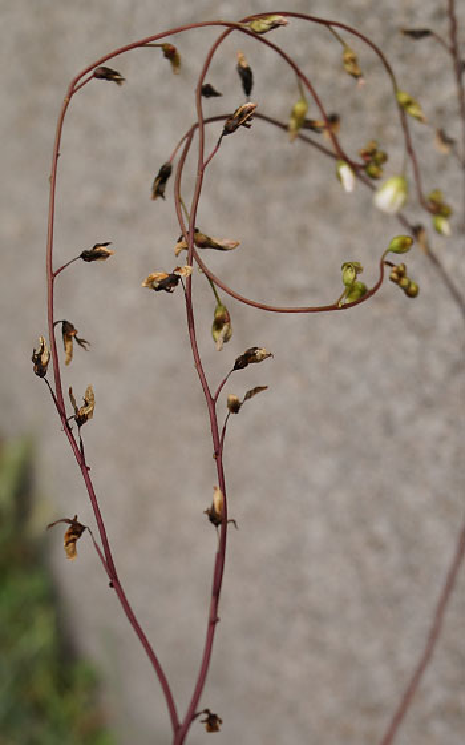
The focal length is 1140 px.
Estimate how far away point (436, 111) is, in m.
0.300
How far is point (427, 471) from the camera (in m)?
0.343
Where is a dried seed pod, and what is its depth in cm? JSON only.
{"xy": [245, 73], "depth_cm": 23.5}
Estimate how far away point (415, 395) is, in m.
0.339
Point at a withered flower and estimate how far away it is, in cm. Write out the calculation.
Position in the image: (206, 244)
Opposite edges: (177, 242), (239, 244)
Apparent span = √((239 − 177)² + (244 − 242)²) = 62 px
Real span ≈ 1.2 cm
Distance from the camera = focal length × real span ÷ apparent span = 1140 × 1.2 ÷ 62 = 22.1 cm
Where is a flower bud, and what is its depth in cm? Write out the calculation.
Position in the image: (296, 119)
Opposite edges: (290, 141), (303, 99)
Apparent span = √((303 − 290)² + (141 − 99)²) = 44 px
Real span ≈ 1.0 cm
Distance from the camera = focal length × real span ÷ apparent span = 1140 × 1.0 ÷ 44 = 25.9 cm
